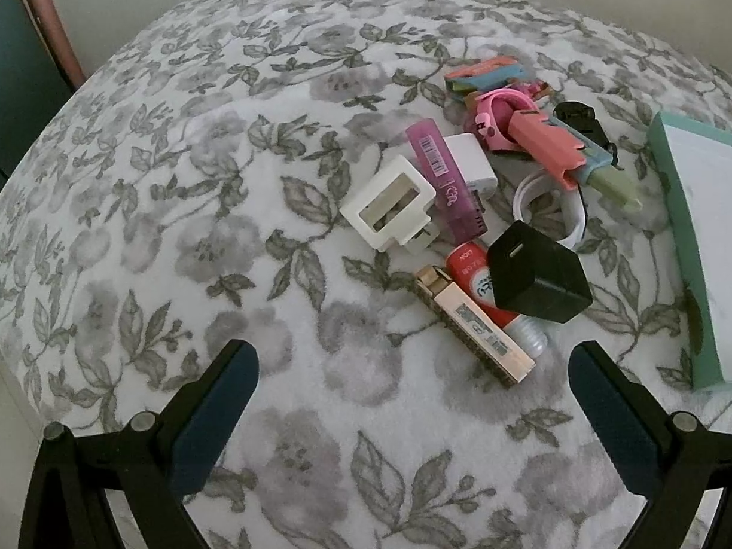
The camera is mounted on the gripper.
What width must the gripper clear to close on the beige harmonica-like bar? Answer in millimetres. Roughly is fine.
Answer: 21 millimeters
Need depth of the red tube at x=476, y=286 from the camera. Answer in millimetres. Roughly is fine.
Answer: 203 millimeters
